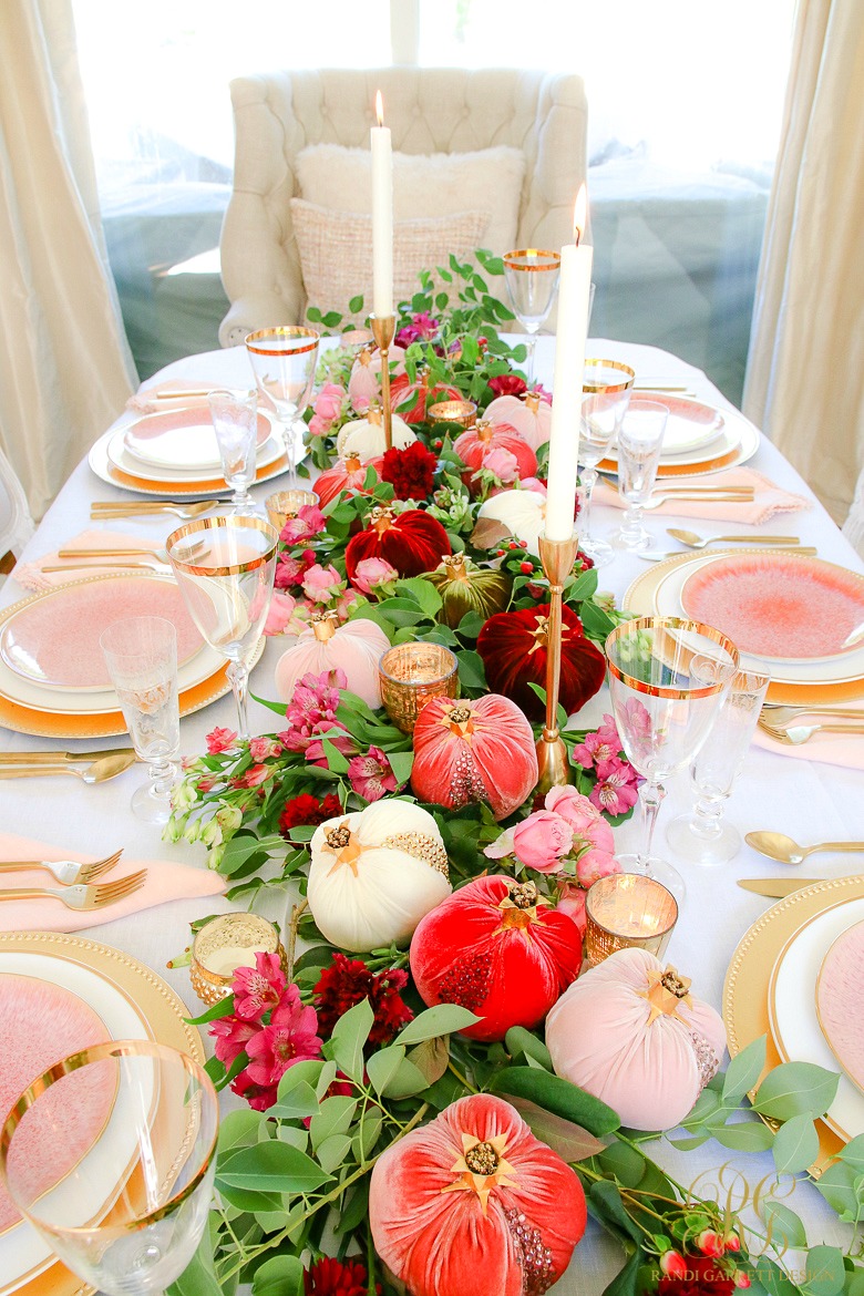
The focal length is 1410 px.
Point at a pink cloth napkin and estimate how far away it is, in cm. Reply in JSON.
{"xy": [719, 512], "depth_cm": 164.3}
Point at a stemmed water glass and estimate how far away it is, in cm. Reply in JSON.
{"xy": [665, 710], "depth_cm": 99.0}
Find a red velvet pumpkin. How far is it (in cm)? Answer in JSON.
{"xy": [495, 954], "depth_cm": 87.5}
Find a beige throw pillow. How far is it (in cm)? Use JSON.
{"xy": [421, 185], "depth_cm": 309.0}
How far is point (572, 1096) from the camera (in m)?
0.82
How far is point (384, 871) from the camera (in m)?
0.94
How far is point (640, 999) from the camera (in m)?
0.84
